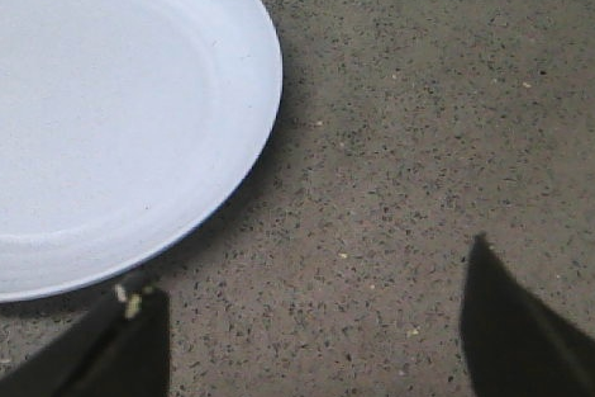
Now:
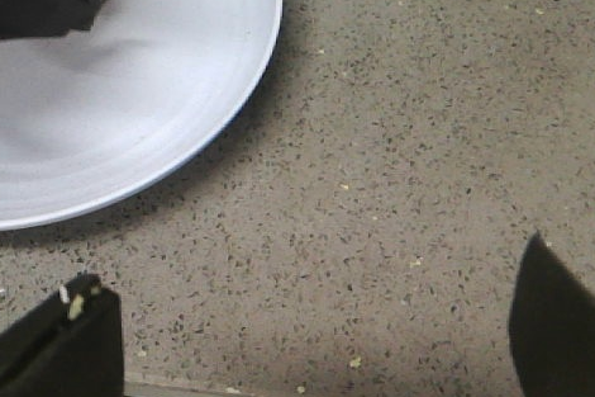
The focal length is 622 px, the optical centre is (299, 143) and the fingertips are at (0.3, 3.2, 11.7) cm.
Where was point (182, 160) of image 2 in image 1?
[188, 230]
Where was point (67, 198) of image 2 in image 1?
[75, 269]
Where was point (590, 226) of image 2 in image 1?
[582, 294]
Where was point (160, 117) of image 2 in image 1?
[165, 187]
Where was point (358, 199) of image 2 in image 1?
[356, 268]
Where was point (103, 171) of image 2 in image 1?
[110, 242]
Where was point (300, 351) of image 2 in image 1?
out of view
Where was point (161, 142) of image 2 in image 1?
[166, 212]
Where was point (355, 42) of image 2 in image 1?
[351, 114]
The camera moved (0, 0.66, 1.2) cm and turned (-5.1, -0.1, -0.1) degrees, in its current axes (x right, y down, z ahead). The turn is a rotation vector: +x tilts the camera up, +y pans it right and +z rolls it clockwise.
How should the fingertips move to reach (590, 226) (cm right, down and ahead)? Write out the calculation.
Match in image 1: (582, 294)
Lens distortion: small
Without the rotation = (582, 294) rotated by (5.1, 0.1, 0.1) degrees = (578, 237)
Shift in x = 578 - 590 = -12 px
Pixels from centre = 578 - 299 = 279 px
Depth = (focal length × move right - pixels from centre × move ahead) / shift = (622 × 0 - 279 × 1.2) / (-12) = (0 - 334.8) / (-12) = -334.8 / (-12) = 27.9 cm
Right of the camera ≈ 12.9 cm
Down from the camera ≈ 3.7 cm
From the fingertips = (right, down, depth) - fingertips = (12.9, 3.7, 27.9) - (0.3, 3.2, 11.7) = (12.6, 0.5, 16.2) cm
Would closing now pinch that exact spot? no
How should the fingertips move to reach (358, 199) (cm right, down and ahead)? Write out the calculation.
Match in image 1: (356, 268)
Lens distortion: small
Without the rotation = (356, 268) rotated by (5.1, 0.1, 0.1) degrees = (356, 211)
Shift in y = 211 - 199 = 12 px
Pixels from centre = 211 - 143 = 68 px
Depth = (focal length × move down - pixels from centre × move ahead) / shift = (622 × 0.66 - 68 × 1.2) / 12 = (410.52 - 81.6) / 12 = 328.92 / 12 = 27.4 cm
Right of the camera = (x - centre x) × depth / focal length = (358 - 299) × 27.4 / 622 = 2.6 cm
Down from the camera = (y - centre y) × depth / focal length = (199 - 143) × 27.4 / 622 = 2.5 cm
From the fingertips = (right, down, depth) - fingertips = (2.6, 2.5, 27.4) - (0.3, 3.2, 11.7) = (2.3, -0.7, 15.7) cm
Would closing now pinch that exact spot? no
